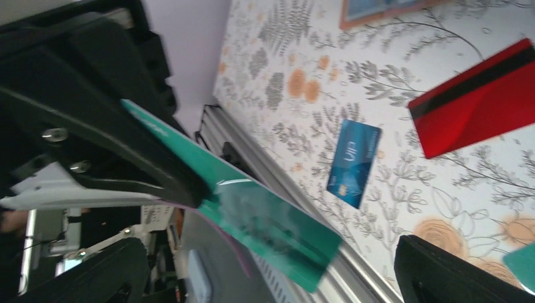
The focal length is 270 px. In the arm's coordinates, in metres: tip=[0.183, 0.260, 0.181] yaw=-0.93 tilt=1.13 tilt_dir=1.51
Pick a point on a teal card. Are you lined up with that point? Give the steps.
Teal card: pixel (296, 243)
Where the gripper would land if lowered straight down: (274, 250)
Offset right in the image ~ 0.014 m
Offset up in the image ~ 0.004 m
Image right, in the arm's axes = (cos(yaw), sin(yaw)) = (cos(-0.93), sin(-0.93)) = (0.598, -0.802)
Image up, in the arm's axes = (-sin(yaw), cos(yaw)) = (0.802, 0.598)
Move = offset right * image right + offset up * image up = 0.014 * (0.598, -0.802) + 0.004 * (0.802, 0.598) = (0.012, -0.009) m
Target = tip + move = (0.183, 0.260) + (0.012, -0.009) = (0.195, 0.251) m
Length of the move = sqrt(0.012**2 + (-0.009)**2) = 0.015 m
Lined up (within 0.02 m)? 0.015 < 0.02, so yes
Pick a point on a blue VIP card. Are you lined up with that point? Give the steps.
Blue VIP card: pixel (359, 136)
Where the gripper would land if lowered straight down: (274, 250)
Offset right in the image ~ -0.106 m (as if seen from straight overhead; perspective puts the point's pixel right of the landing spot)
Offset up in the image ~ 0.085 m
Image right, in the arm's axes = (cos(yaw), sin(yaw)) = (cos(-0.93), sin(-0.93)) = (0.598, -0.802)
Image up, in the arm's axes = (-sin(yaw), cos(yaw)) = (0.802, 0.598)
Move = offset right * image right + offset up * image up = -0.106 * (0.598, -0.802) + 0.085 * (0.802, 0.598) = (0.005, 0.136) m
Target = tip + move = (0.183, 0.260) + (0.005, 0.136) = (0.188, 0.396) m
Length of the move = sqrt(0.005**2 + 0.136**2) = 0.136 m
Lined up (within 0.02 m)? 0.136 >= 0.02, so no
